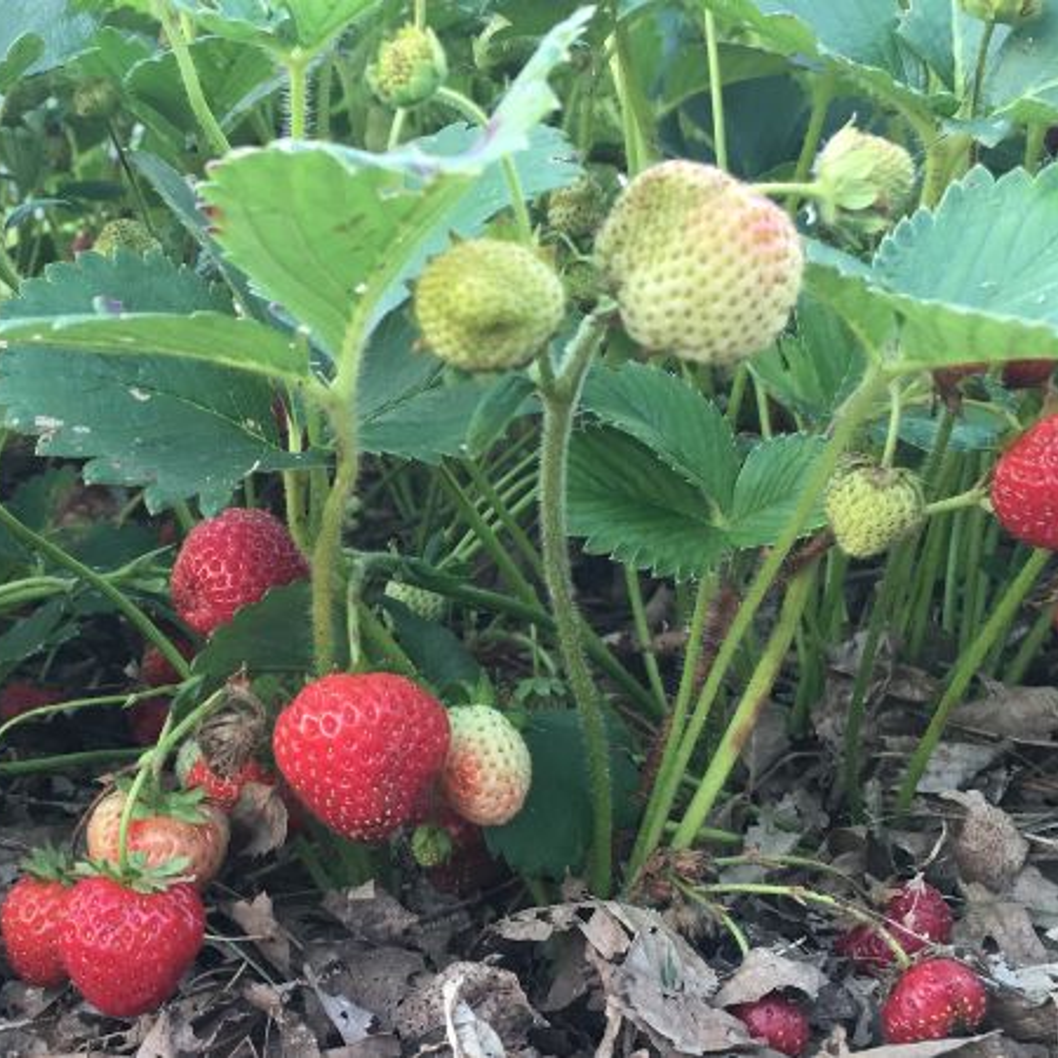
- I'm about to grab the fruit stalk at (567,591). How wide is it? I need it in centimeters. Leave out the unit.
= 0.4
- Measured side to side, is the ripe red strawberry at (363,751) larger than 7 cm? Yes or no?
= No
- How far is the unripe green strawberry at (701,264) from me, looking through this camera? I need it in centimeters. Leave out the unit.
= 40.0
- Grasp planning: width of the unripe green strawberry at (701,264)? I need it in centimeters. Leave out the unit.
= 2.9
- Could you estimate how far the ripe red strawberry at (363,751) is from the camera? I need it in centimeters. Leave out the unit.
= 45.8
